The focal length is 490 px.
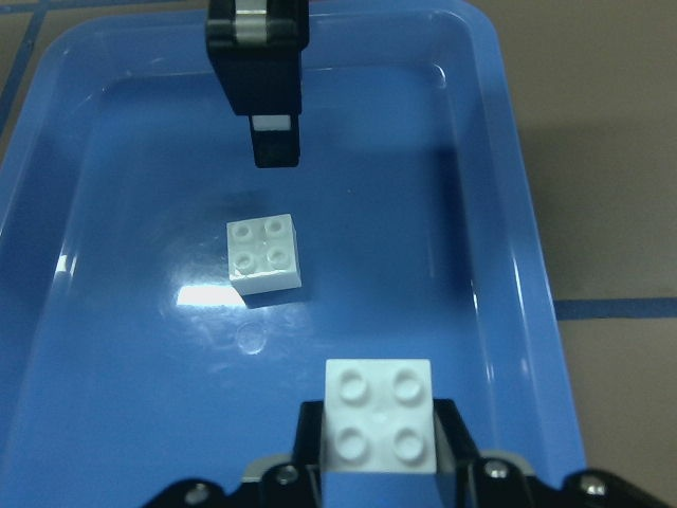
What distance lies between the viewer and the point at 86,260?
25.9 centimetres

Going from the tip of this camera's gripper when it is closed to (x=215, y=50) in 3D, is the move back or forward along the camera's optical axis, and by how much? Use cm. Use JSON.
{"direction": "back", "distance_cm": 2.7}

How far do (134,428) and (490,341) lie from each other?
164 millimetres

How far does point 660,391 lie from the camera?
21.3 centimetres

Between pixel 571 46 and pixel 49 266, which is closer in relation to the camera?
pixel 49 266

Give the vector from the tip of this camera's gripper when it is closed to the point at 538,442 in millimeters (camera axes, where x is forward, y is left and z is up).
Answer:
(24, -63, -13)

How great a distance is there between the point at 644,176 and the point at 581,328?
96mm

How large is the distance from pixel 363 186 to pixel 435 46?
10.4cm

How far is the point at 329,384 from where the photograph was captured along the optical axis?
144 mm

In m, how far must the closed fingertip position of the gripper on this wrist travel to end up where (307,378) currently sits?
0.069

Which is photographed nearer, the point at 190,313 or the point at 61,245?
the point at 190,313

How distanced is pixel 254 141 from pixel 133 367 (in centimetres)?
12.0

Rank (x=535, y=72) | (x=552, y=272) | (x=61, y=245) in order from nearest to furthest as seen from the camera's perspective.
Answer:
(x=552, y=272) < (x=61, y=245) < (x=535, y=72)

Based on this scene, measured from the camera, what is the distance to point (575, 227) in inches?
9.83

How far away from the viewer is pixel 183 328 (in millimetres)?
238

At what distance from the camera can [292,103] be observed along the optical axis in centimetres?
16.9

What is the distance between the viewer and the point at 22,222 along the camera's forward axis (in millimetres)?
247

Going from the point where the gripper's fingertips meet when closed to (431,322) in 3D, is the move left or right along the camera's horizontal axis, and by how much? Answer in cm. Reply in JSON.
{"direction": "right", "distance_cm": 3.1}

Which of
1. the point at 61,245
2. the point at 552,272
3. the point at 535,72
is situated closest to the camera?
the point at 552,272

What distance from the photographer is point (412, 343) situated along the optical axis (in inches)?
8.97

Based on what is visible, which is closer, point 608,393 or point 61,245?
point 608,393

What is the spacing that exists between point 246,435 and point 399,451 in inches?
4.04

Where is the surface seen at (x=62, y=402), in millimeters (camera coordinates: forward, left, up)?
(226, 128, -69)

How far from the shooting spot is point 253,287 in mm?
235

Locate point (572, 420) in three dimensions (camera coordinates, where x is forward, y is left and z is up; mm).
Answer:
(183, -86, -62)

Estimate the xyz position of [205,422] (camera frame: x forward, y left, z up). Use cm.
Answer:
(21.8, 6.0, -7.5)

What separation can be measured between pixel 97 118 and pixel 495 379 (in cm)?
27.1
